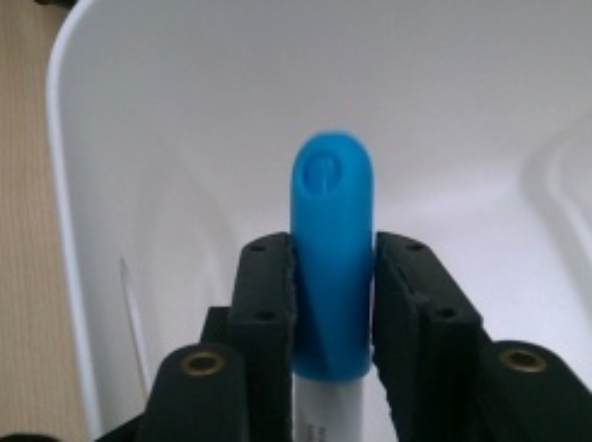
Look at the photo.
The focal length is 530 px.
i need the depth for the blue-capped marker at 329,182 About 9.7 cm from the camera.
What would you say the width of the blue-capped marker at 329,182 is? 1.3 cm wide.
